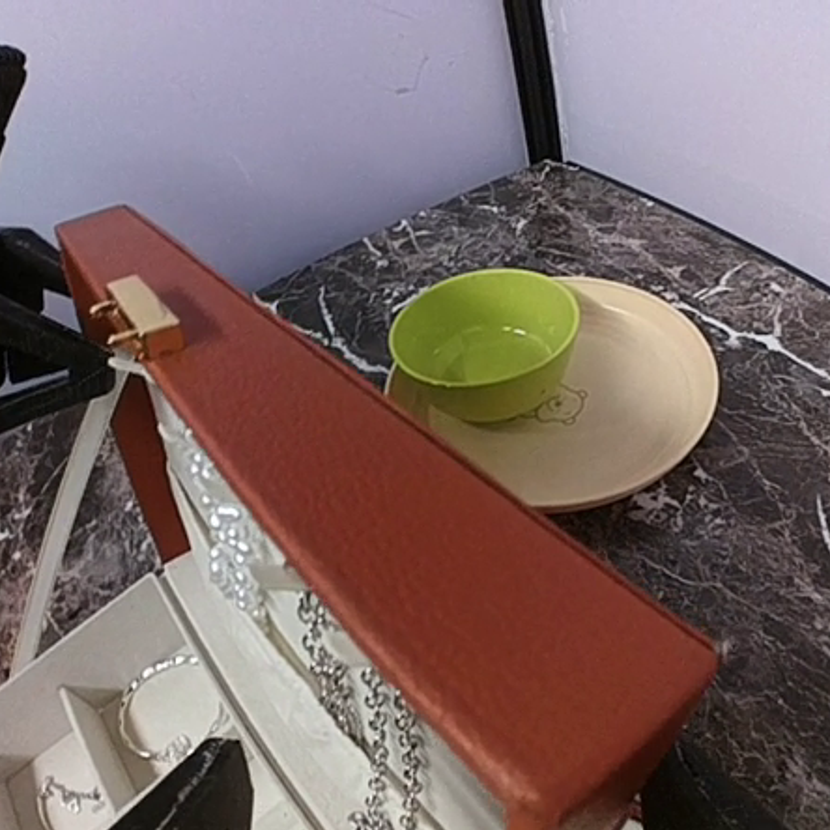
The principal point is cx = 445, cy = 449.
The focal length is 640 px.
Query: Position of the case lid w.r.t. the fingertips, camera axes x right, y down, z forward, in centimetres.
Result: [1.1, -2.9, -3.4]
Query: Taking the point where the gripper's fingers meet when closed as the origin, give the x, y, z location of the gold latch in centimetres along the camera axes, x right, y down, z forward.
Result: [-5.7, -7.6, 1.8]
